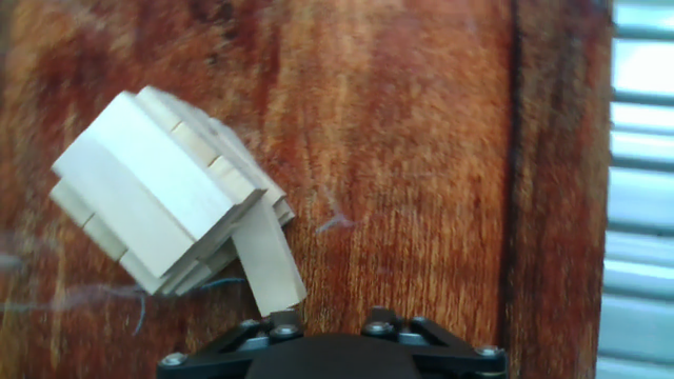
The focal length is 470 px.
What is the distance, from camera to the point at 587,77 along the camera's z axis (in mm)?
303

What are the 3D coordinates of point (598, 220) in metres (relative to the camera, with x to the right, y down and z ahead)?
(0.163, 0.022, 0.301)

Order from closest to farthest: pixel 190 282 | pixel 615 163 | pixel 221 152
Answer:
pixel 221 152 < pixel 190 282 < pixel 615 163

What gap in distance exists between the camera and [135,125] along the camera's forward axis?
225 millimetres

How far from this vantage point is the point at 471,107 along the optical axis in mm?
310

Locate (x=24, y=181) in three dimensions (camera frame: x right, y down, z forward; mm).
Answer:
(-225, -3, 341)

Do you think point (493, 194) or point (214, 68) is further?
point (214, 68)

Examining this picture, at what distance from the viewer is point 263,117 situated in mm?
324

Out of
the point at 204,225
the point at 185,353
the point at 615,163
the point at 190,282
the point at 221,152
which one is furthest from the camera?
the point at 185,353

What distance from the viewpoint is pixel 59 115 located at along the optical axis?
0.339m

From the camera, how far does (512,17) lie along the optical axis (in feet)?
1.010

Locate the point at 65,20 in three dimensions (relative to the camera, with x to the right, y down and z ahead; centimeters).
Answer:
(-19.4, -11.7, 33.9)

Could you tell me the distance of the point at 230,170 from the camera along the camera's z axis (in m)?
0.233

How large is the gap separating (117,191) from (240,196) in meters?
0.057

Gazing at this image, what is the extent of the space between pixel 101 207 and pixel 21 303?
6.98 inches

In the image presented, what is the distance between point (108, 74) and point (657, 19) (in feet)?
1.196

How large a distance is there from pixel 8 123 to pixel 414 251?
11.85 inches

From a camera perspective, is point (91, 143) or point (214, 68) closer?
point (91, 143)

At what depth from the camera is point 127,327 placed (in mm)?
332

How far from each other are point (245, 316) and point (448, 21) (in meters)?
0.238

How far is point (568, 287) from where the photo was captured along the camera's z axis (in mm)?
302

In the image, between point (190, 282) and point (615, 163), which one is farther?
point (615, 163)

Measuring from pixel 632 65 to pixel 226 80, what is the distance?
263 mm
